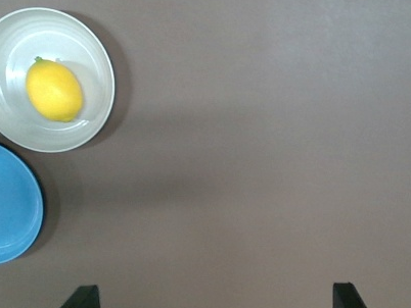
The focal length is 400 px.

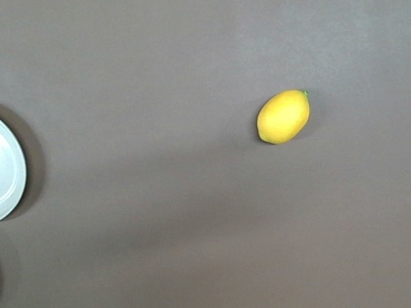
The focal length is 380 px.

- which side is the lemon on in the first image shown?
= left
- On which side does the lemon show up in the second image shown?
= right
